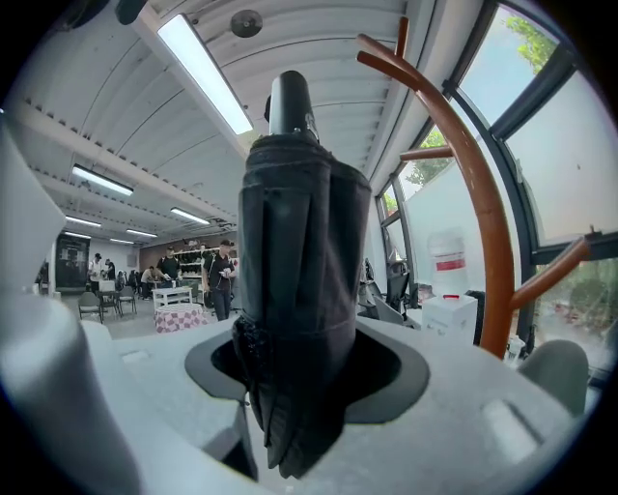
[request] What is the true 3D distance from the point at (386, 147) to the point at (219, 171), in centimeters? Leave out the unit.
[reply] 267.2
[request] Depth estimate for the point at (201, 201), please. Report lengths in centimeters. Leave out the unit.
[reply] 309.9
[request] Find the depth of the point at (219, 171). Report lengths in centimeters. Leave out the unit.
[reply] 218.7
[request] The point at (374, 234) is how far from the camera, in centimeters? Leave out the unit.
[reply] 298.8
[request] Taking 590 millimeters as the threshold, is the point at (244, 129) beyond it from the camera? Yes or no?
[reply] Yes.
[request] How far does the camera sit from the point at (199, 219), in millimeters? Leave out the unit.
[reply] 3466
